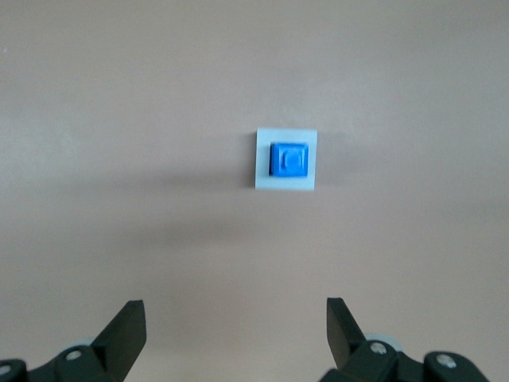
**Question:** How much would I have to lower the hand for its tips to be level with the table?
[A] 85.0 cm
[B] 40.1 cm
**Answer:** [B]

